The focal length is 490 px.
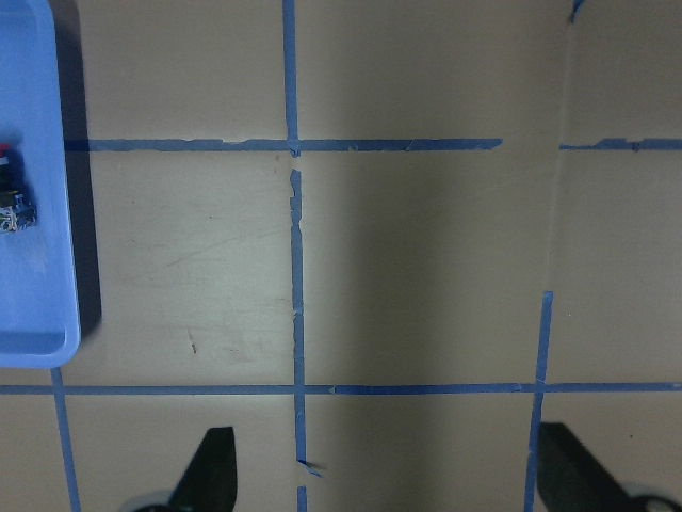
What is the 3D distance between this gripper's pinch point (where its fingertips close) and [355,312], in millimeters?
315

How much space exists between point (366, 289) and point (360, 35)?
0.739 ft

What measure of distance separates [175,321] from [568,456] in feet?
1.363

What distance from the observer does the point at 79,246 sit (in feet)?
1.501

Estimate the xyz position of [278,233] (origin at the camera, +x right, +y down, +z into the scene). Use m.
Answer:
(-0.062, -0.020, 0.457)

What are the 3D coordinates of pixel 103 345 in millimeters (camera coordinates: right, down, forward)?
(-236, 88, 481)

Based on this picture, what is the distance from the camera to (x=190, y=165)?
44.1 centimetres

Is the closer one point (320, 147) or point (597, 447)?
point (320, 147)

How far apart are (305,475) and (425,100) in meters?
0.393

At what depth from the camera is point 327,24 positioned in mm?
415

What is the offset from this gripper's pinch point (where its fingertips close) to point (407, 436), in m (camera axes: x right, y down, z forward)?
(0.052, 0.129, 0.348)

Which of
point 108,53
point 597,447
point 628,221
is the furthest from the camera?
point 597,447

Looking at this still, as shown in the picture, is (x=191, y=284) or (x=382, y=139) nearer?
(x=382, y=139)

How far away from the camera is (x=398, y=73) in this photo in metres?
0.425

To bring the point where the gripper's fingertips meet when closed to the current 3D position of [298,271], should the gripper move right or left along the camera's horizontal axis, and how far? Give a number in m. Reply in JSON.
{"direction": "left", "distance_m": 0.056}

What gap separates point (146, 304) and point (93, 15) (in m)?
0.256

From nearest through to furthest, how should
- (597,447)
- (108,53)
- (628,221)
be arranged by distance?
(108,53), (628,221), (597,447)

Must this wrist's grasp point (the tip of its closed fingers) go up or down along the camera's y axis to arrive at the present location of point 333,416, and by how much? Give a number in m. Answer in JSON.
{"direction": "down", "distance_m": 0.106}

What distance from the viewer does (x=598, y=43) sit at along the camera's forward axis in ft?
1.381

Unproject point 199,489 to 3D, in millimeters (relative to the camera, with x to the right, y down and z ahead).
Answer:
(-34, 54, 113)

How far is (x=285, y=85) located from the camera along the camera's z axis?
427 millimetres

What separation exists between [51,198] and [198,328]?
0.578 ft

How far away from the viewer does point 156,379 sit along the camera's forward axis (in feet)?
1.609

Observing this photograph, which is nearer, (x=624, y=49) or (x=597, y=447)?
(x=624, y=49)

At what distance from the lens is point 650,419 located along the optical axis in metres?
0.508

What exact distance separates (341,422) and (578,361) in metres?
0.245

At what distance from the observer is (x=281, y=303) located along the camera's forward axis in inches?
18.62
